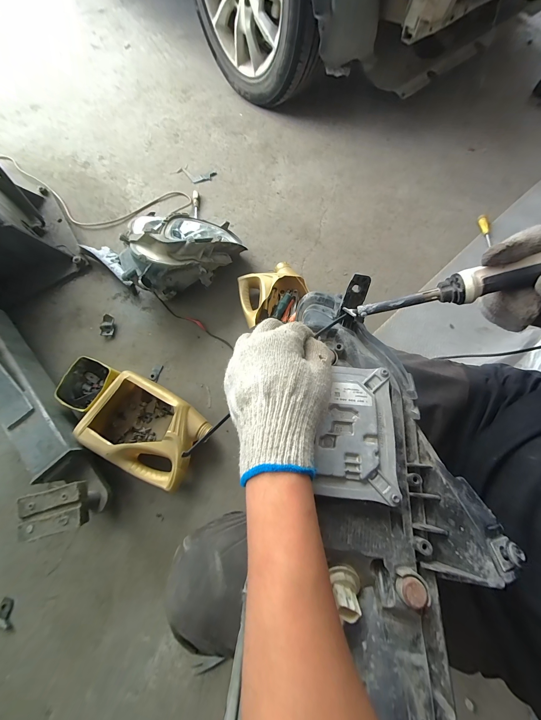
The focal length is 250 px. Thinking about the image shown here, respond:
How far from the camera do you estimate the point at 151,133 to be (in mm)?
1178

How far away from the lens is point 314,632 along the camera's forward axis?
0.410ft

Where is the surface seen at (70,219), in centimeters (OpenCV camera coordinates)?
(-79.4, -55.9, 99.9)

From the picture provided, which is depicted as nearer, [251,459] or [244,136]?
[251,459]

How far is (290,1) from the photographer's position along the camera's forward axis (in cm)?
81.5

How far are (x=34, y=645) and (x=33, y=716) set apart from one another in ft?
0.38

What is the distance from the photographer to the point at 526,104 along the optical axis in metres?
1.13

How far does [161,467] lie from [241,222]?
0.88m

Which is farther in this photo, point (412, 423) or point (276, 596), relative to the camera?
point (412, 423)

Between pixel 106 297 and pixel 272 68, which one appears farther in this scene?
pixel 272 68

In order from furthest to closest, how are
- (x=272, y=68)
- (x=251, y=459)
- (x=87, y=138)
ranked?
(x=87, y=138) → (x=272, y=68) → (x=251, y=459)

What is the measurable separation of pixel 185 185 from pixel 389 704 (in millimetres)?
1353

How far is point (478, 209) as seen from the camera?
0.94 m

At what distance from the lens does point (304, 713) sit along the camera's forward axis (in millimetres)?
110

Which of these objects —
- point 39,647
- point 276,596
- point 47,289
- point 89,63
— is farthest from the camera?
point 89,63

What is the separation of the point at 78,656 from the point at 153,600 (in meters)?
0.17

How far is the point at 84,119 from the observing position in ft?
4.08

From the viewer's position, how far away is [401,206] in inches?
37.20

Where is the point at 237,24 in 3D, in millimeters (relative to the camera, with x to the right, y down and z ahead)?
(-133, -1357, 1019)

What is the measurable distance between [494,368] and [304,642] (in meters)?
0.39

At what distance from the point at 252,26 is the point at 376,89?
1.786 feet

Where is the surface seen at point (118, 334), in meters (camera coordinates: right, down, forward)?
(-0.494, -0.084, 0.818)

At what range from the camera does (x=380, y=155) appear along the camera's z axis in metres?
1.04
